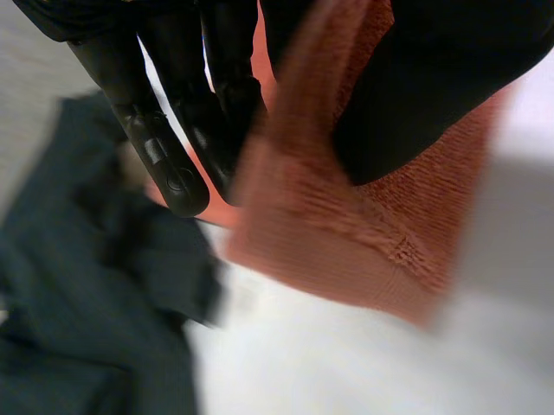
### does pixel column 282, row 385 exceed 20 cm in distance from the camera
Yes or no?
yes

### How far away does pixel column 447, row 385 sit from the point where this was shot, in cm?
21.3 cm

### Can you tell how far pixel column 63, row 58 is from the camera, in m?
0.626 m

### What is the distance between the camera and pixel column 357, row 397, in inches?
9.4 in

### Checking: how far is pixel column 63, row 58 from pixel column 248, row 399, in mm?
673 mm

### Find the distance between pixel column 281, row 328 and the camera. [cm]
27.7 cm

